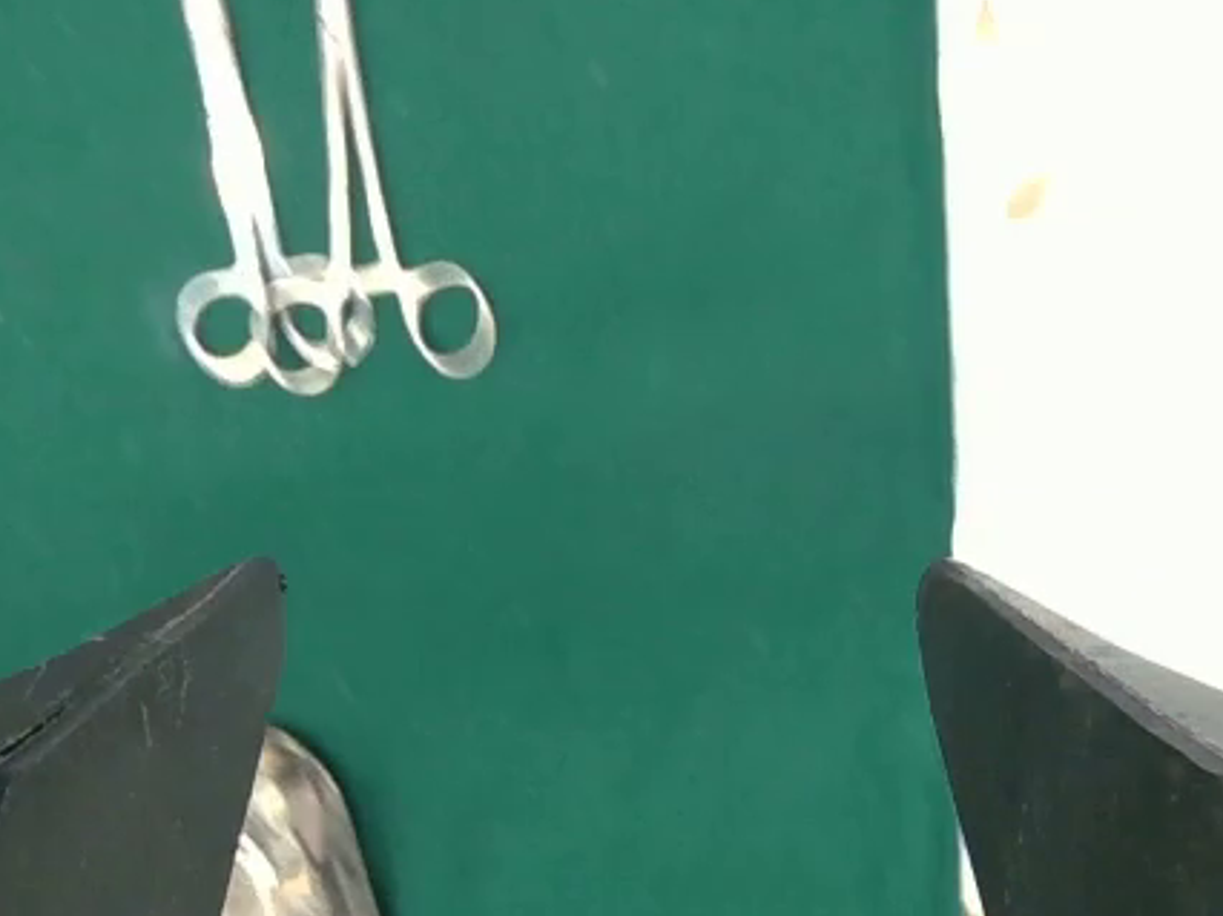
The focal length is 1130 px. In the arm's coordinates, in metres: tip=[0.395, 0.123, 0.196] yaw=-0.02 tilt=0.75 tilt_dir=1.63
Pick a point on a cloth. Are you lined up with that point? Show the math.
Cloth: pixel (615, 93)
Where the gripper would land if lowered vertically: (654, 432)
Gap right in the image ≈ -0.010 m
Gap up in the image ≈ 0.096 m
Image right, in the arm's axes = (cos(yaw), sin(yaw)) = (cos(-0.02), sin(-0.02)) = (1.000, -0.020)
Image up, in the arm's axes = (-sin(yaw), cos(yaw)) = (0.020, 1.000)
Move = gap right × image right + gap up × image up = -0.010 × (1.000, -0.020) + 0.096 × (0.020, 1.000) = (-0.008, 0.096) m
New position = tip + move = (0.395, 0.123) + (-0.008, 0.096) = (0.387, 0.219) m
Length of the move = √((-0.008)² + 0.096²) = 0.096 m
Lined up (within 0.02 m)? 0.096 ≥ 0.02, so no
